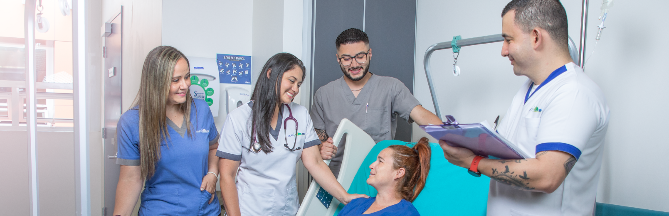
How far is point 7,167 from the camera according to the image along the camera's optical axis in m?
3.43

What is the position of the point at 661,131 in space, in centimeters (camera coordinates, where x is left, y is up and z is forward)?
(-130, -9, 166)

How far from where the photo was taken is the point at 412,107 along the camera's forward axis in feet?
7.30

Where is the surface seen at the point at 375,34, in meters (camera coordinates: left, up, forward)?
(-0.28, 0.50, 2.90)

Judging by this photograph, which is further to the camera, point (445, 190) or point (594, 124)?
point (445, 190)

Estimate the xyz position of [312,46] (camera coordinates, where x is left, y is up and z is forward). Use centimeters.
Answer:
(14, 39, 275)

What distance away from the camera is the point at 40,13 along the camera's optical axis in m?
1.29

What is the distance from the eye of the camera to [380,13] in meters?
2.92

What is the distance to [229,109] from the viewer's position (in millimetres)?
2955

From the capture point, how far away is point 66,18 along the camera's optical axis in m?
3.26

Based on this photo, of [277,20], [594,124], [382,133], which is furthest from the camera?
[277,20]

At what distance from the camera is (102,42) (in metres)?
3.78

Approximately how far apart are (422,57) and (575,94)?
2.08m

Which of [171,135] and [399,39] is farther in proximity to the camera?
[399,39]

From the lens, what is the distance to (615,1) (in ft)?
5.99

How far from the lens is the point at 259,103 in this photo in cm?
174

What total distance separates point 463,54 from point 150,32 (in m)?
2.05

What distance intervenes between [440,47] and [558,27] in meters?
1.11

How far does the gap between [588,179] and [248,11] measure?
103 inches

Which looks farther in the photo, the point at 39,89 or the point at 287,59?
the point at 39,89

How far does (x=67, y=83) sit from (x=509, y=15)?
3388 mm

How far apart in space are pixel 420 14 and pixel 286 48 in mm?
1019

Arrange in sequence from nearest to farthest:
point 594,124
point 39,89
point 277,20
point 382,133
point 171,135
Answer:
point 594,124, point 171,135, point 382,133, point 277,20, point 39,89
